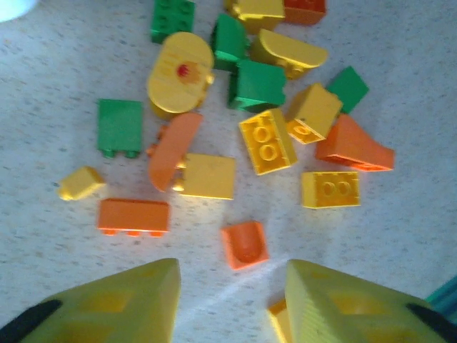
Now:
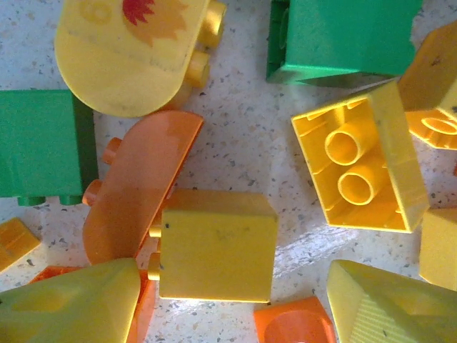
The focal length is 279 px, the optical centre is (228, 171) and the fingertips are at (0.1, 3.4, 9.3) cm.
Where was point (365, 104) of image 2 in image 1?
[269, 115]
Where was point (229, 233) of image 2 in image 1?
[214, 165]
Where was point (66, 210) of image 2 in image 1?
[122, 165]
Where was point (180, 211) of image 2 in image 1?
[194, 153]
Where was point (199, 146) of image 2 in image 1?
[196, 136]
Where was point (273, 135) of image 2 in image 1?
[230, 133]
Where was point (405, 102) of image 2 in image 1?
[286, 119]
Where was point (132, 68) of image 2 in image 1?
[177, 92]
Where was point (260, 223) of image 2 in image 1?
[228, 161]
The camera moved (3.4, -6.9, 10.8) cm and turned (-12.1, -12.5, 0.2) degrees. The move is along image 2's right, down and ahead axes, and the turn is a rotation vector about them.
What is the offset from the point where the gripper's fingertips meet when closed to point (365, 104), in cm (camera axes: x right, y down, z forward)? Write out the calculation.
Match in image 1: (269, 115)
Lens distortion: small
Without the rotation = (269, 115) rotated by (12.1, 12.5, -0.2) degrees = (340, 44)
Shift in y = 44 - 104 = -60 px
Pixels from centre = 44 - 171 = -127 px
Depth = (focal length · move down - pixels from centre · move ahead) / shift = (279 · (-6.9) - (-127) · 10.8) / (-60) = (-1925.1 - (-1371.6)) / (-60) = -553.5 / (-60) = 9.2 cm
Right of the camera = (x - centre x) · depth / focal length = (365 - 228) · 9.2 / 279 = 4.5 cm
Down from the camera = (y - centre y) · depth / focal length = (104 - 171) · 9.2 / 279 = -2.2 cm
Offset = (right, down, depth) - fingertips = (4.5, -2.2, 9.2) - (0.1, 3.4, 9.3) = (4.4, -5.6, -0.1) cm
Would closing now pinch that exact spot? no
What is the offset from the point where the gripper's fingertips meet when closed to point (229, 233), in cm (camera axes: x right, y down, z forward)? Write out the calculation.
Match in image 1: (214, 165)
Lens distortion: small
Without the rotation = (214, 165) rotated by (12.1, 12.5, -0.2) degrees = (276, 104)
Shift in y = 104 - 233 = -129 px
Pixels from centre = 104 - 171 = -67 px
Depth = (focal length · move down - pixels from centre · move ahead) / shift = (279 · (-6.9) - (-67) · 10.8) / (-129) = (-1925.1 - (-723.6)) / (-129) = -1201.5 / (-129) = 9.3 cm
Right of the camera = (x - centre x) · depth / focal length = (229 - 228) · 9.3 / 279 = 0.0 cm
Down from the camera = (y - centre y) · depth / focal length = (233 - 171) · 9.3 / 279 = 2.1 cm
Offset = (right, down, depth) - fingertips = (0.0, 2.1, 9.3) - (0.1, 3.4, 9.3) = (-0.1, -1.3, 0.0) cm
Would closing now pinch that exact spot? maybe
